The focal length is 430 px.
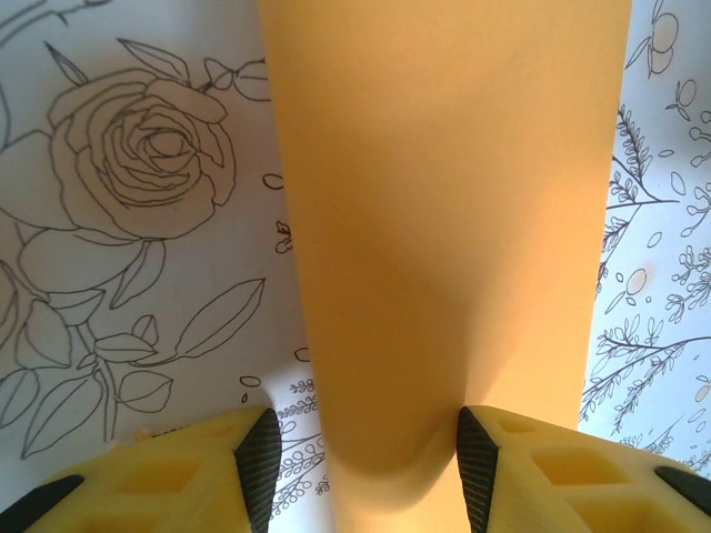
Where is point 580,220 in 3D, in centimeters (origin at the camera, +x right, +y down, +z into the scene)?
(5.7, -1.2, 11.1)

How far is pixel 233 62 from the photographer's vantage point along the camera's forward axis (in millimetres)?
68

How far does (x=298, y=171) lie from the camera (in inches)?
3.04

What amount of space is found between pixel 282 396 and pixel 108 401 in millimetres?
33

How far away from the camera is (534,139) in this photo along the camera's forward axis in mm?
95

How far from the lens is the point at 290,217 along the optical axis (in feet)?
0.26

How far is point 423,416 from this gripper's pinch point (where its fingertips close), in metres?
0.02

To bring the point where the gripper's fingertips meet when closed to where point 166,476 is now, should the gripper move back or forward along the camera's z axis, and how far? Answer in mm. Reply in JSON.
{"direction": "back", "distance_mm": 24}

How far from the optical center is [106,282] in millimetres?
70

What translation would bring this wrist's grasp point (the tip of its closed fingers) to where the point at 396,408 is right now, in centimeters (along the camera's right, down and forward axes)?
(0.7, -0.1, 0.8)

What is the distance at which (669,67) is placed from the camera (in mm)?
109

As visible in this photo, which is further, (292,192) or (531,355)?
(531,355)

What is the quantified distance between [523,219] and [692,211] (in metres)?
0.08

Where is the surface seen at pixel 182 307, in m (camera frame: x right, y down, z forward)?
(-0.032, 0.007, 0.077)

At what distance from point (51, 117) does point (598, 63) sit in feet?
0.35

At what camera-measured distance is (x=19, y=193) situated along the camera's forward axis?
0.06m

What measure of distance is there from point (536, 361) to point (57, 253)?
0.373 ft

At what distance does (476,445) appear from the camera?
8.0 centimetres

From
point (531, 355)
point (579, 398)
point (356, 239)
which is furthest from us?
point (579, 398)

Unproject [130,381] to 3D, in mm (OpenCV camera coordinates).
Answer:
(-41, 21, 77)

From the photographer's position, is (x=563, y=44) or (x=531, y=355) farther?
(x=531, y=355)

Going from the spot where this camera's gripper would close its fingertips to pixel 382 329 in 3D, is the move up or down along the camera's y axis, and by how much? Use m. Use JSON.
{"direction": "up", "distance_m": 0.021}

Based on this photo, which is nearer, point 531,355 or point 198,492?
point 198,492

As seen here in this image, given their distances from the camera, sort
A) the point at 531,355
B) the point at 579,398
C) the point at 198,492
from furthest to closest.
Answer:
1. the point at 579,398
2. the point at 531,355
3. the point at 198,492

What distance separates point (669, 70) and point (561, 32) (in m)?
0.04

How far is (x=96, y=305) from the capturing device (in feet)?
0.23

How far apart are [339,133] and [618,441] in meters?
0.16
